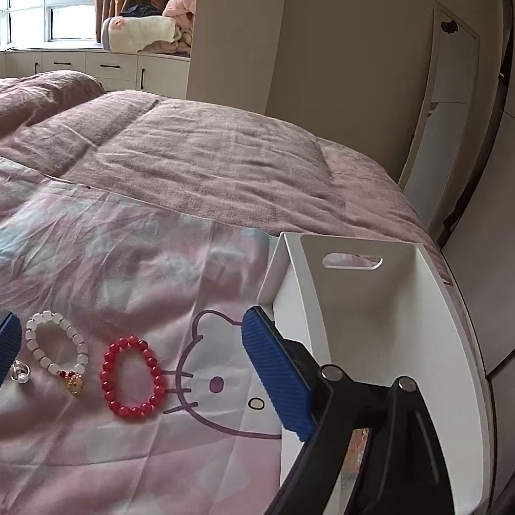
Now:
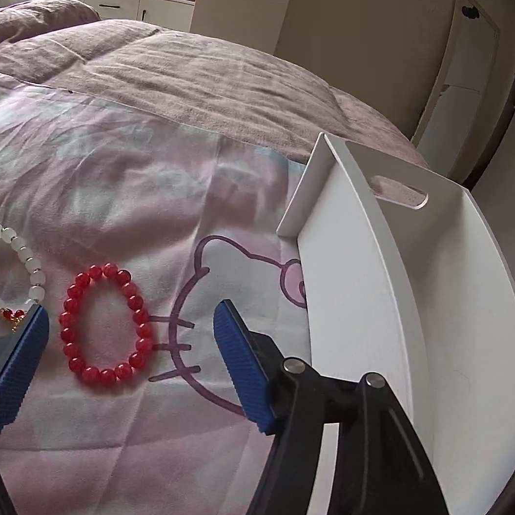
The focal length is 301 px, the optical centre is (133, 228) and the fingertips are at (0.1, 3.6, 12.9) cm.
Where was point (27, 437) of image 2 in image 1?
[81, 455]
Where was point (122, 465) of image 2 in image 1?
[148, 469]
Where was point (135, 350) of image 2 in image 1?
[153, 393]
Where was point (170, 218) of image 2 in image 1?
[174, 301]
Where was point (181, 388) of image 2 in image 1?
[185, 417]
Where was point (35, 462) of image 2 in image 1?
[88, 472]
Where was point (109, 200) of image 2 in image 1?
[129, 288]
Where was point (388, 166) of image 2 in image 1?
[341, 244]
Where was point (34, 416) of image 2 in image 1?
[86, 441]
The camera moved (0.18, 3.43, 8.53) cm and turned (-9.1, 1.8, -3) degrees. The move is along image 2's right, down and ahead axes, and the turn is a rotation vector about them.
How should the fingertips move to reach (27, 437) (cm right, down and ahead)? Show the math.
In image 1: (81, 455)
Lens distortion: too large to triangulate
Estimated depth ~ 12.8 cm
Right of the camera ~ -5.8 cm
Down from the camera ~ 11.5 cm
From the fingertips = (right, down, depth) - fingertips = (-5.8, 11.5, 12.8) - (0.1, 3.6, 12.9) = (-5.9, 7.9, -0.1) cm
Would closing now pinch that exact spot? no
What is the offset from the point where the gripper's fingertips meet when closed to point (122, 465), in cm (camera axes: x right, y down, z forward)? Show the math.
In image 1: (148, 469)
Lens distortion: too large to triangulate
Estimated depth ~ 12.0 cm
Right of the camera ~ -0.5 cm
Down from the camera ~ 12.3 cm
From the fingertips = (right, down, depth) - fingertips = (-0.5, 12.3, 12.0) - (0.1, 3.6, 12.9) = (-0.6, 8.7, -0.9) cm
Would closing now pinch that exact spot? no
